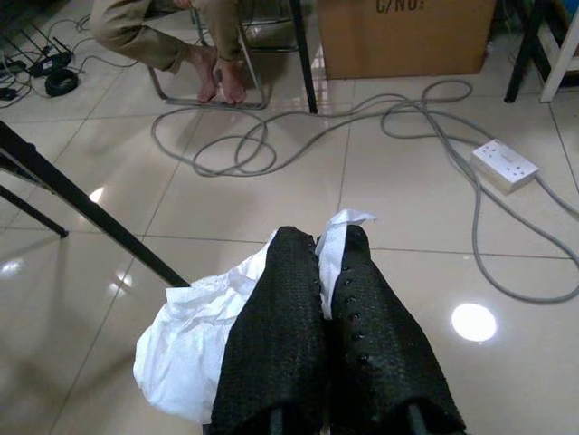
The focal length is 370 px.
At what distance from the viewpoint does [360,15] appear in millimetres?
1040

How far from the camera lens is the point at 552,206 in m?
0.81

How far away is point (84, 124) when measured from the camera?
1406 millimetres

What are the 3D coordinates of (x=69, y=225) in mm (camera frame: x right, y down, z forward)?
(-667, 34, 1098)

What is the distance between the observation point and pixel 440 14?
990 mm

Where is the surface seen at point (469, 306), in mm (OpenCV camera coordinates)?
(356, 185, 724)

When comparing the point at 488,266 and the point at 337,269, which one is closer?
the point at 337,269

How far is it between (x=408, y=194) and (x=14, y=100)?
5.864 feet

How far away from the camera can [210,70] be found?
4.143 feet

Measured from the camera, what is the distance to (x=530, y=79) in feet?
3.41

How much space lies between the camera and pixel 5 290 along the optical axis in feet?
3.28

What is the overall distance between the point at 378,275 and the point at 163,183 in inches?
44.54

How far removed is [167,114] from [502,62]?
3.665 feet

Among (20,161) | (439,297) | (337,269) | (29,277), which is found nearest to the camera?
(337,269)

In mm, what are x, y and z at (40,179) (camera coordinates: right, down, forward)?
(-305, -41, 444)

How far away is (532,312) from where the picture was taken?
0.69m

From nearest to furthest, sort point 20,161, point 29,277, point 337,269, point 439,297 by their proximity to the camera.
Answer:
point 337,269
point 20,161
point 439,297
point 29,277

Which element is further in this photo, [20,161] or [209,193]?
[209,193]

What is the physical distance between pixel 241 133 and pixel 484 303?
83.1 cm

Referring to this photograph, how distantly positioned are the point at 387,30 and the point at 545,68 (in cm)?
44.9

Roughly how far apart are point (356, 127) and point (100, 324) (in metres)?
0.86

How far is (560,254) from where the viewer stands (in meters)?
0.74

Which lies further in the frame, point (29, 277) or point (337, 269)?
point (29, 277)
